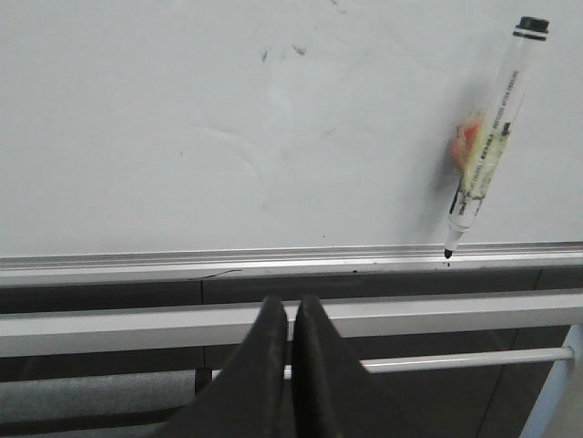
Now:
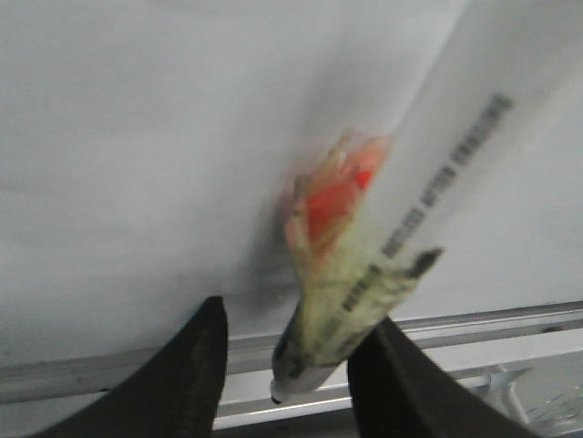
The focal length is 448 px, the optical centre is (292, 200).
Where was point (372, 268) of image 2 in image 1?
[490, 135]
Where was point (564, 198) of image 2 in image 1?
[563, 149]
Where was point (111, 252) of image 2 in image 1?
[386, 165]
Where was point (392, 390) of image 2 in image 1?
on the gripper
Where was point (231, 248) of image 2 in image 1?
[427, 167]
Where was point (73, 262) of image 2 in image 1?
[372, 169]
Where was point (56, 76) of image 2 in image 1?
[397, 88]
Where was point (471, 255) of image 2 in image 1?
[529, 186]
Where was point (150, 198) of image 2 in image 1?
[406, 137]
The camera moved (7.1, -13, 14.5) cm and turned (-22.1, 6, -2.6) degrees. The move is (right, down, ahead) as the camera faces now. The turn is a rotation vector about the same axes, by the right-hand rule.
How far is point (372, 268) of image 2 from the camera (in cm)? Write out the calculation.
In image 1: (490, 135)
Lens distortion: small
With the camera's turn undone = (490, 135) rotated by (22.1, -6, 2.6) degrees = (466, -45)
Shift in y = -45 − 268 = -313 px
Pixels from centre = -45 − 200 = -245 px
Depth = (focal length × move down − pixels from centre × move ahead) / shift = (448 × (-13) − (-245) × 14.5) / (-313) = (-5824 − (-3552.5)) / (-313) = -2271.5 / (-313) = 7.3 cm
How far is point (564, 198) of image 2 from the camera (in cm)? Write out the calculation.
In image 1: (563, 149)
Lens distortion: small
With the camera's turn undone = (563, 149) rotated by (22.1, -6, 2.6) degrees = (536, -22)
Shift in y = -22 − 198 = -220 px
Pixels from centre = -22 − 200 = -222 px
Depth = (focal length × move down − pixels from centre × move ahead) / shift = (448 × (-13) − (-222) × 14.5) / (-220) = (-5824 − (-3219)) / (-220) = -2605 / (-220) = 11.8 cm
